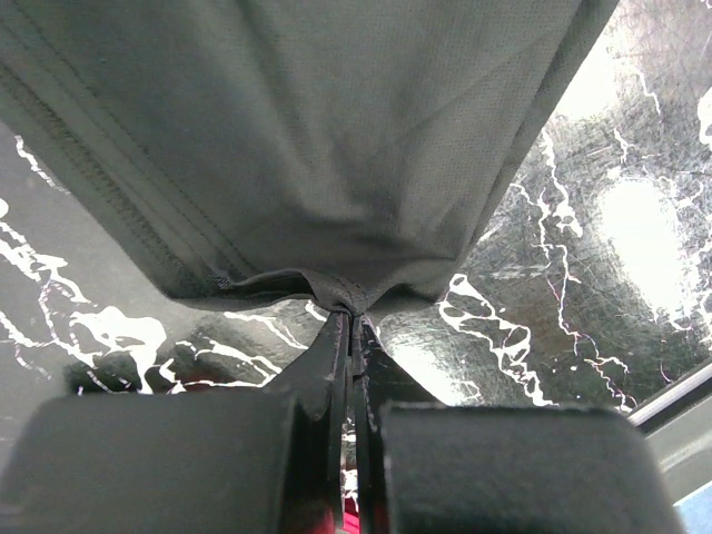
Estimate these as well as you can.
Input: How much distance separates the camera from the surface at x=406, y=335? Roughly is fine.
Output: 10 inches
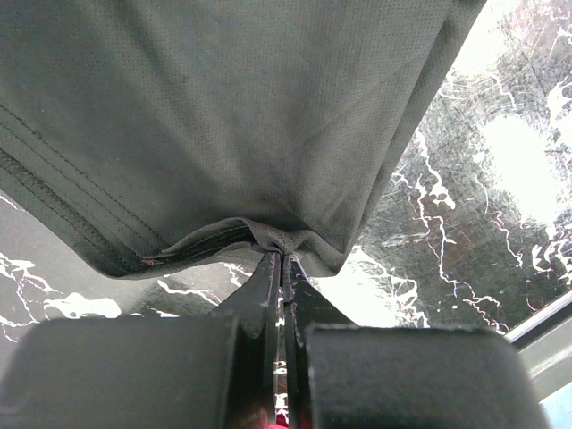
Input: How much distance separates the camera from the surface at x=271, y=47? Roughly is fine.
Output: 6 inches
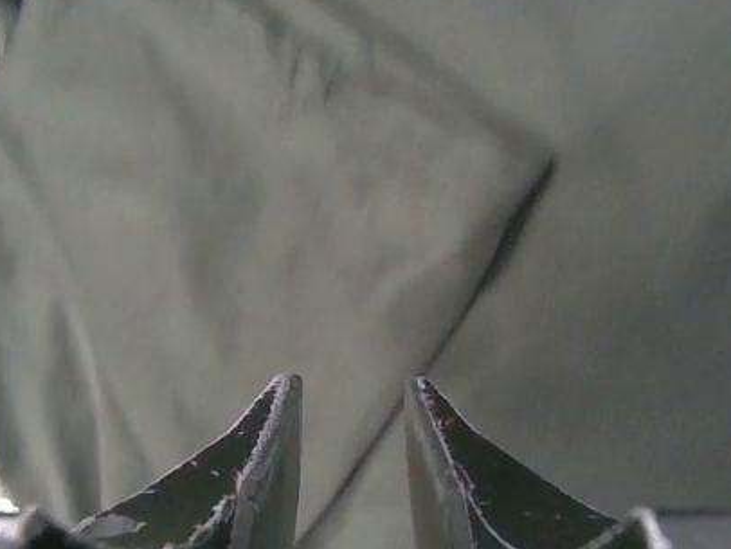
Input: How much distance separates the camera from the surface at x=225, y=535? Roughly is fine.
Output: 3 inches
